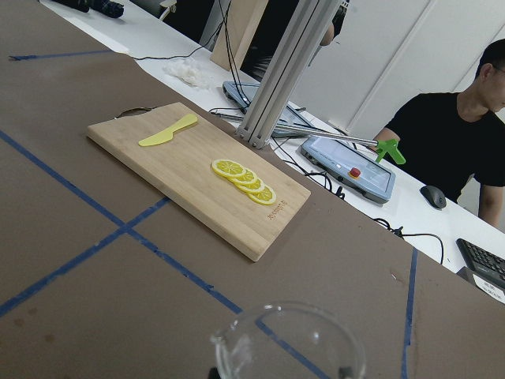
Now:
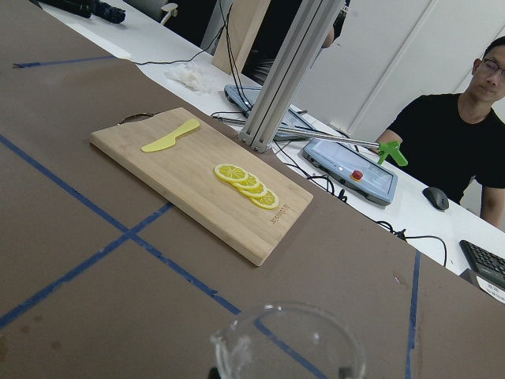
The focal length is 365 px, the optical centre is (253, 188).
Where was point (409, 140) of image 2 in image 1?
[408, 139]
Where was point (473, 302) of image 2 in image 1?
[470, 299]
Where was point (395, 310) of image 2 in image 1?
[392, 307]
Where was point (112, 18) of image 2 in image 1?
[110, 13]
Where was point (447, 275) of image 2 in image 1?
[444, 272]
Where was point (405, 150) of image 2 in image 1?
[404, 148]
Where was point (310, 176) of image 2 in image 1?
[308, 173]
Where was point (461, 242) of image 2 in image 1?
[459, 241]
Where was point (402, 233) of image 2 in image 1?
[399, 230]
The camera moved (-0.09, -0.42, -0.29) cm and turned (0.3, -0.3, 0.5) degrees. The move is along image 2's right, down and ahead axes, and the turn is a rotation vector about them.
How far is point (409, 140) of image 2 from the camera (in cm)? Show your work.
Match in image 1: (408, 139)
Lens distortion: small
With the camera's turn undone = (408, 139) rotated by (-0.3, 0.3, -0.5) degrees = (410, 139)
Parallax in x = 410 − 409 = 1 px, too small to triangulate
Depth ≈ 158.6 cm
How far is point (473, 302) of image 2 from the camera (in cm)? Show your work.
Match in image 1: (470, 299)
Lens distortion: small
With the camera's turn undone = (470, 299) rotated by (-0.3, 0.3, -0.5) degrees = (474, 300)
Parallax in y = 300 − 302 = -2 px, too small to triangulate
Depth ≈ 67.4 cm
